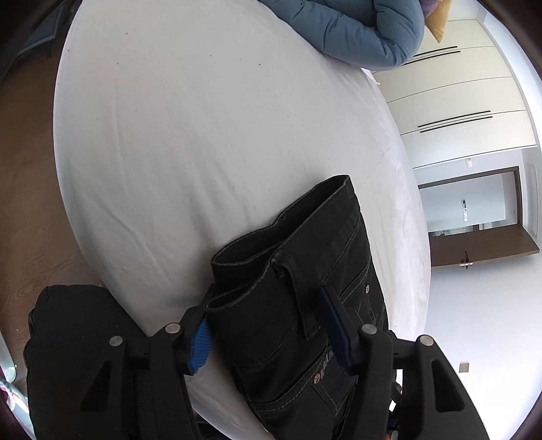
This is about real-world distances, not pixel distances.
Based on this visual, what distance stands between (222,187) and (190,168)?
0.022 meters

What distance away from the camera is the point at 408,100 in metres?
1.495

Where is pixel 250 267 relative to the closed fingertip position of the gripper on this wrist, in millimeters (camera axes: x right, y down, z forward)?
(-9, -16, -23)

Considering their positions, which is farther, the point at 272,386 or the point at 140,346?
the point at 272,386

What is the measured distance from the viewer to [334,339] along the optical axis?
0.085 meters

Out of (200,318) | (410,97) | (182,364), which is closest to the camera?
(182,364)

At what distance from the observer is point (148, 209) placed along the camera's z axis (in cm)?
8.9

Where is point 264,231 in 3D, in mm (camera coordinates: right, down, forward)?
(-3, 0, 129)

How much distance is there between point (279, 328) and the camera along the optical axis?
0.109 meters

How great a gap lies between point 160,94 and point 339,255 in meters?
0.164

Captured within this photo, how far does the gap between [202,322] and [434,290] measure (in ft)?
7.290

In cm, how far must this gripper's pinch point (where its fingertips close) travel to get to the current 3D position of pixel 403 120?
246.9

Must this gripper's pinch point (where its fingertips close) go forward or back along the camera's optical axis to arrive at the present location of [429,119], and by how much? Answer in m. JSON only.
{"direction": "forward", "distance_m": 1.329}

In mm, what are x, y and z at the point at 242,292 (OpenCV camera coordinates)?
(-13, 30, 98)

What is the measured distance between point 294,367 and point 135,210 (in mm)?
135

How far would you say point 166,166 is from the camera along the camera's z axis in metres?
0.095

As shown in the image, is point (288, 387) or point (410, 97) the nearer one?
point (288, 387)

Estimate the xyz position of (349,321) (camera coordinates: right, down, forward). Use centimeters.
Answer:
(3.6, 4.1, 8.2)

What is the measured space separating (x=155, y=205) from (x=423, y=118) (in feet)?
8.280

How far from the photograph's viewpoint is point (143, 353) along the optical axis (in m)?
0.061

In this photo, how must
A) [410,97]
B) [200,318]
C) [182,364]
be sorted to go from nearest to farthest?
1. [182,364]
2. [200,318]
3. [410,97]

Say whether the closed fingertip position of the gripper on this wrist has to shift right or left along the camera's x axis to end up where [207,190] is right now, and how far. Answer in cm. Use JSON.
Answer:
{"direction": "left", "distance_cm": 3.4}

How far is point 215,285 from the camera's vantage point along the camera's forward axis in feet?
0.353

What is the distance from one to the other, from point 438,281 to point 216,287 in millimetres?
2303

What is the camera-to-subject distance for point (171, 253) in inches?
3.79

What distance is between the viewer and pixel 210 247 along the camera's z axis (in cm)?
11.1

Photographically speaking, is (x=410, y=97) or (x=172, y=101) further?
(x=410, y=97)
